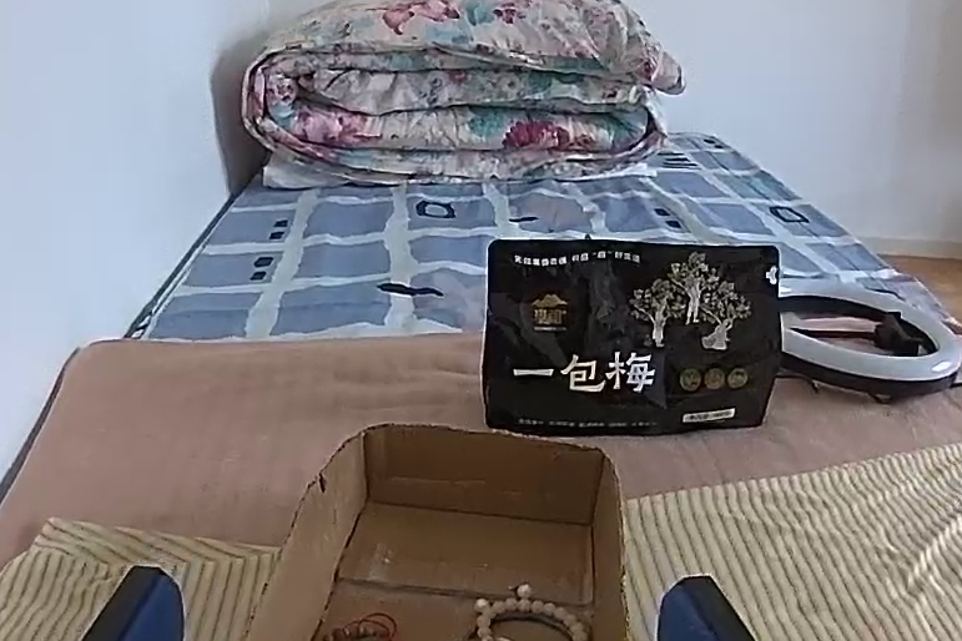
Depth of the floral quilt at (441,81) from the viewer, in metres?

1.203 metres, roughly.

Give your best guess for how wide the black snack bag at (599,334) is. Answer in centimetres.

Probably around 14.6 centimetres.

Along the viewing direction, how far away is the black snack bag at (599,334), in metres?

The black snack bag at (599,334) sits about 0.567 metres away.

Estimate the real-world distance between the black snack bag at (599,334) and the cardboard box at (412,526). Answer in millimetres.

Approximately 204 millimetres.

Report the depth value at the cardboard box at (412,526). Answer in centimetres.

That's 49.4 centimetres.

